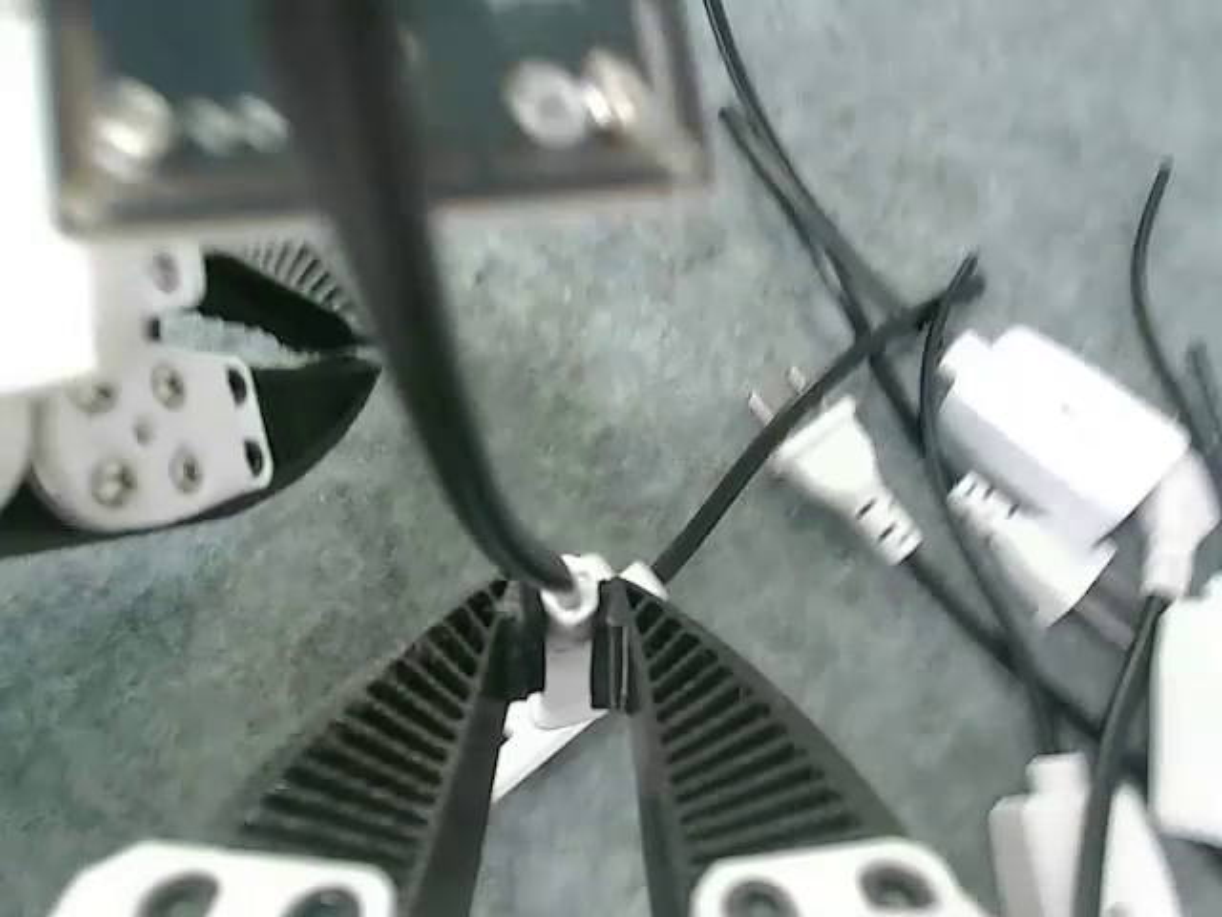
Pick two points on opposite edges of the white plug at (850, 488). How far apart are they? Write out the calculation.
Real span ≈ 4.0 cm
Opposite edges: (806, 426), (902, 559)
Span in the image = √((902 − 806)² + (559 − 426)²) = 164 px
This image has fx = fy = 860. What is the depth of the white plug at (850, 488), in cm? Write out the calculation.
Depth = focal length × real span ÷ span in the image = 860 × 4.0 ÷ 164 = 21.0 cm
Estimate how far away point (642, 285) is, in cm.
23.5
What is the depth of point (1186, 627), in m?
0.20
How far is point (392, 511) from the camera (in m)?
0.21
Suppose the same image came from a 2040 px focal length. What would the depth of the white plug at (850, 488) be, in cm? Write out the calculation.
Depth = focal length × real span ÷ span in the image = 2040 × 4.0 ÷ 164 = 49.8 cm
